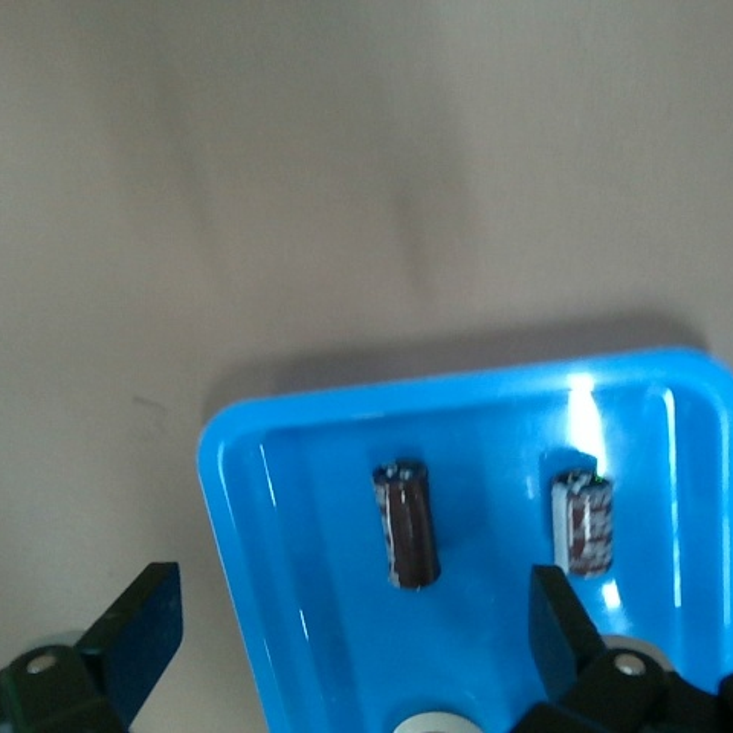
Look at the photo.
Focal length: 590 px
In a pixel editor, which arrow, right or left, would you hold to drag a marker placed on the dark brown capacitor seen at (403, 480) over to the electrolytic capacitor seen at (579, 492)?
right
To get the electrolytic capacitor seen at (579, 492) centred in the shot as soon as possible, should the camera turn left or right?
right
